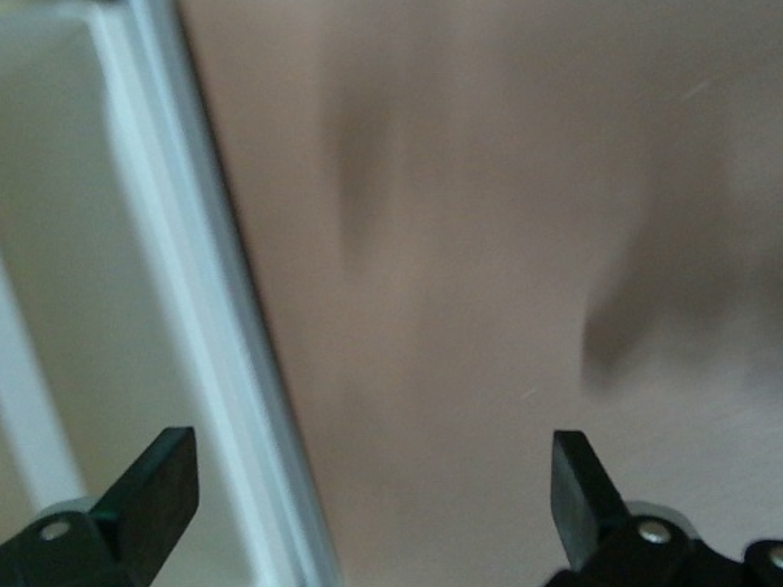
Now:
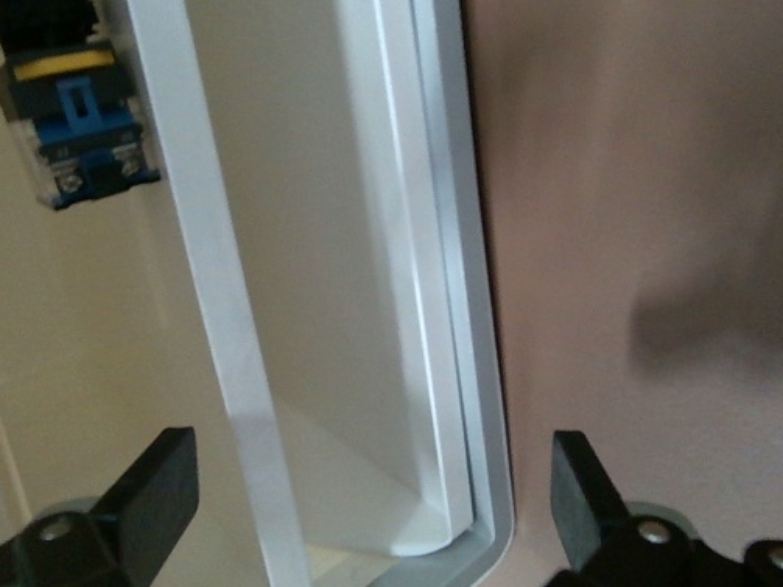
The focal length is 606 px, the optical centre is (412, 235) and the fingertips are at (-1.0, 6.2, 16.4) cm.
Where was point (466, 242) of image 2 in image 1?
[254, 363]
